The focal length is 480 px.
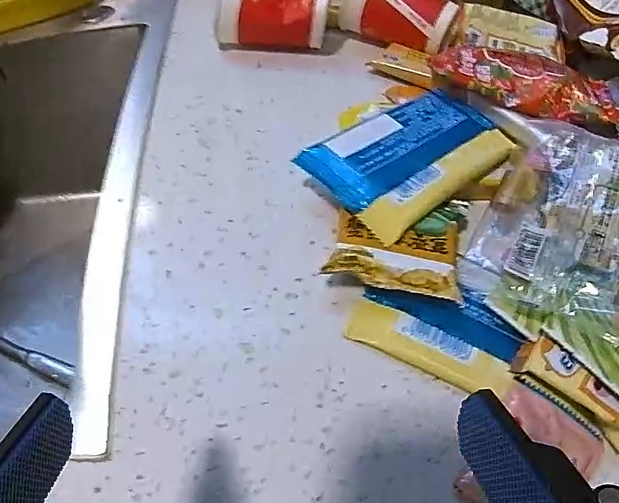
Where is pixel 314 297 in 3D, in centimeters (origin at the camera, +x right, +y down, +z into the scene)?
(0.3, 2.2, 23.1)

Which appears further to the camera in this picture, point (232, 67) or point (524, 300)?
point (232, 67)

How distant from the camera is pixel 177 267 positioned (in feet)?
0.77

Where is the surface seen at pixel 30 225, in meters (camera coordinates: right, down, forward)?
(-0.334, -0.034, 0.512)

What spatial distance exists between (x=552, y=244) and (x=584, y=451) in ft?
0.33

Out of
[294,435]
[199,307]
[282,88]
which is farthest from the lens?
[282,88]

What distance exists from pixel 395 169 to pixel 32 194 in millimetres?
476

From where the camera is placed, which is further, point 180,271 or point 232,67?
point 232,67

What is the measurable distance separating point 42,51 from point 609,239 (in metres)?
0.48

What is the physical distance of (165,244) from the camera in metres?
0.24

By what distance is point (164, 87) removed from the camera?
0.33 m

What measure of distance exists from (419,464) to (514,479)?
113 mm

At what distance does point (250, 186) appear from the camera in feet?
0.89

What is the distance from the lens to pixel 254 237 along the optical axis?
249 mm

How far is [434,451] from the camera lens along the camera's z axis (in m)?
0.19

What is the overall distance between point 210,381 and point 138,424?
0.04 meters

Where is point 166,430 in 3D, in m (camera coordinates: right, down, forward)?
(-0.059, 0.075, 0.187)

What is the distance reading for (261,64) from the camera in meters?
0.35

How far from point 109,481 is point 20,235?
1.441 ft

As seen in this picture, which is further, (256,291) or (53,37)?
(53,37)

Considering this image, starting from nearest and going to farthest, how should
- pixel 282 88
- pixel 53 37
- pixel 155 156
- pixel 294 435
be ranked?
pixel 294 435
pixel 155 156
pixel 282 88
pixel 53 37

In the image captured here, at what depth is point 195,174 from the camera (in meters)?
0.27

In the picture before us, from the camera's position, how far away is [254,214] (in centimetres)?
25.8
